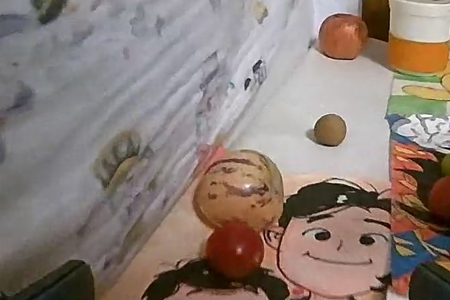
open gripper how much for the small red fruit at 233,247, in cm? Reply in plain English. Edge to edge, the small red fruit at 233,247 spans 3.1 cm.
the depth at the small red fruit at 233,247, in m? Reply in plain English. The small red fruit at 233,247 sits 0.255 m from the camera.
